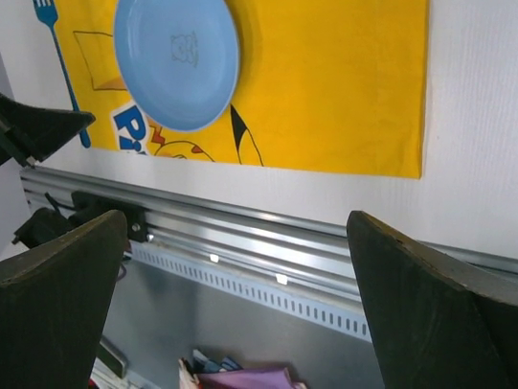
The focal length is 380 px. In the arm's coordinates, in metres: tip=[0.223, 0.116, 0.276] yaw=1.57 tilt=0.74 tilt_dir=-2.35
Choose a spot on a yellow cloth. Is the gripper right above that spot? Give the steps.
Yellow cloth: at (328, 3)
Where the gripper would land: (388, 98)
Offset right in the picture ≈ -0.067 m
Offset up in the picture ≈ 0.084 m
Picture right, in the arm's axes = (cos(yaw), sin(yaw)) = (cos(1.57), sin(1.57)) = (0.001, 1.000)
Picture up, in the arm's axes = (-sin(yaw), cos(yaw)) = (-1.000, 0.001)
Move = offset right · picture right + offset up · picture up = -0.067 · (0.001, 1.000) + 0.084 · (-1.000, 0.001) = (-0.084, -0.067) m
New position = tip + move = (0.223, 0.116) + (-0.084, -0.067) = (0.139, 0.049) m
Length of the move = √((-0.084)² + (-0.067)²) = 0.107 m
Lined up (within 0.02 m)? 0.107 ≥ 0.02, so no
